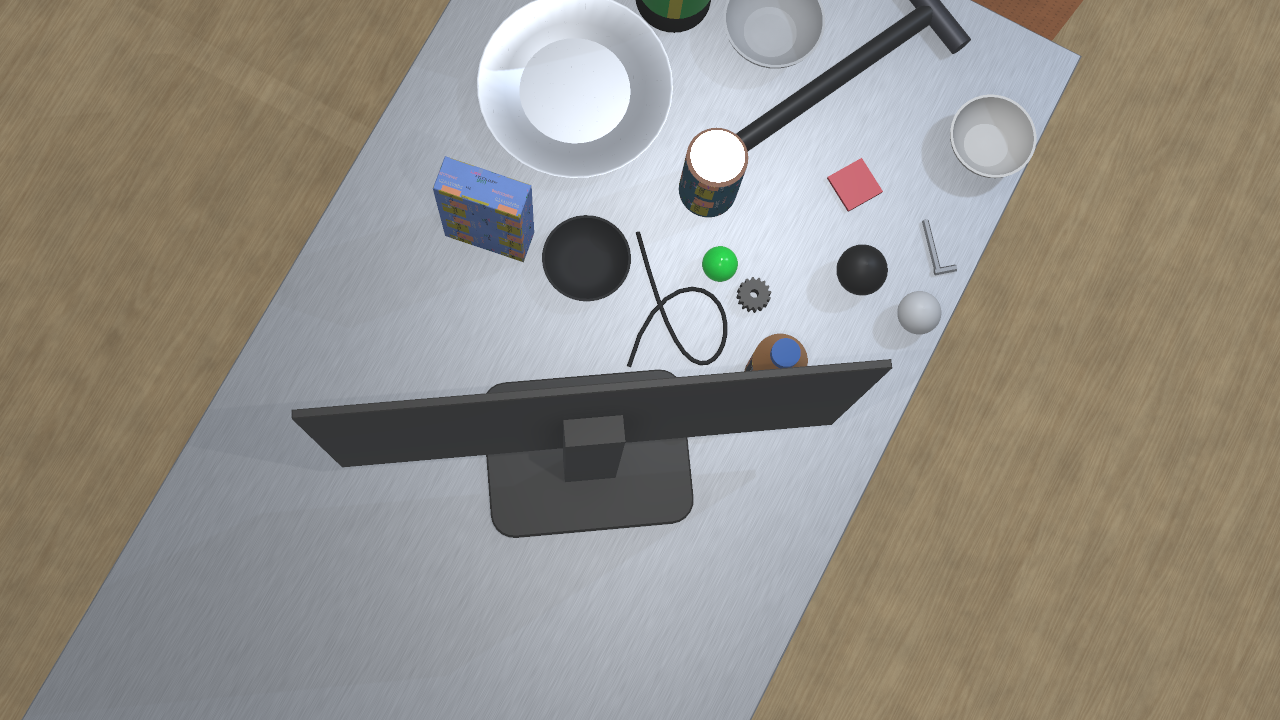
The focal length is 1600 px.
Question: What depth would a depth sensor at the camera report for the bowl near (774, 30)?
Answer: 1.85 m

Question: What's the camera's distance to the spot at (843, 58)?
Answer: 1.85 m

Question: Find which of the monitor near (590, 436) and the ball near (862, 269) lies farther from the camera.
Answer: The ball

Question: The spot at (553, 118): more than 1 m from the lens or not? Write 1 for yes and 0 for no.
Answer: 1

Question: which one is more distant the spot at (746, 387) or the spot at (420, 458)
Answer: The spot at (420, 458)

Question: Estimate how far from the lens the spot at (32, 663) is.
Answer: 2.37 m

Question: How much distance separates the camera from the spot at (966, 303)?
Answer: 2.55 m

